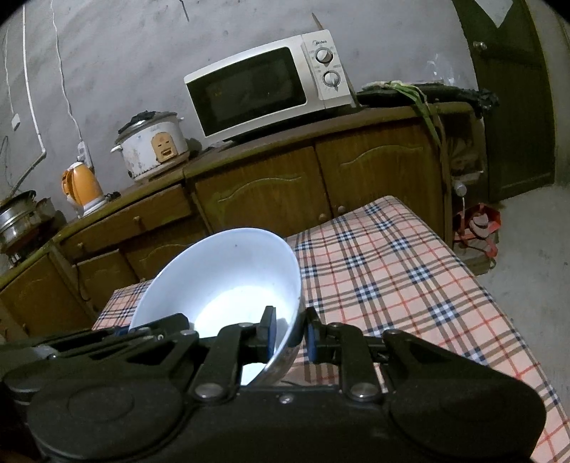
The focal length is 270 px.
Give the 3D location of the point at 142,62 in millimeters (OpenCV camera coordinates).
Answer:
(-691, -902, 901)

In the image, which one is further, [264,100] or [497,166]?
[497,166]

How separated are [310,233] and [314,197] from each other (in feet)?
0.414

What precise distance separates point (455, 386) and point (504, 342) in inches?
12.73

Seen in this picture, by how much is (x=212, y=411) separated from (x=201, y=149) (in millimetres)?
1242

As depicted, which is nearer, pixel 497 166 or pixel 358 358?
pixel 358 358

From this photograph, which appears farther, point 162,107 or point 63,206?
point 63,206

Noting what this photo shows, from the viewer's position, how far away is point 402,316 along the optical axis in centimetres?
36.1

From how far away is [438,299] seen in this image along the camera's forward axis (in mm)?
357

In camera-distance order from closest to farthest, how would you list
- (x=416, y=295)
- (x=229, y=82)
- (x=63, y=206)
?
(x=416, y=295) → (x=229, y=82) → (x=63, y=206)

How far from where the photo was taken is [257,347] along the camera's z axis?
0.300 feet

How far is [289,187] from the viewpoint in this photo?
0.726 meters

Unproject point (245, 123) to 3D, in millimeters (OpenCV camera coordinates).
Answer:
(-117, -367, 708)

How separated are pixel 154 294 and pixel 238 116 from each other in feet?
2.228

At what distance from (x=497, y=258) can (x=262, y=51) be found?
1.212 metres

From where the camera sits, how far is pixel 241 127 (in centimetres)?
71.3

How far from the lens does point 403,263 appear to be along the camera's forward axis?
454mm

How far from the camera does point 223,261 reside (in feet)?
0.591

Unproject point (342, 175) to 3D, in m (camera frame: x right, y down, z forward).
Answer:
(0.156, -0.205, 0.702)

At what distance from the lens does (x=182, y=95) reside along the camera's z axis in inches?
39.47

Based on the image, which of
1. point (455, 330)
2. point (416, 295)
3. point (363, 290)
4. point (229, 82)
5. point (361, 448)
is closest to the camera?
point (361, 448)

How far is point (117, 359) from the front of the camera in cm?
6.0

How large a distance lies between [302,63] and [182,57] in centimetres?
69.8
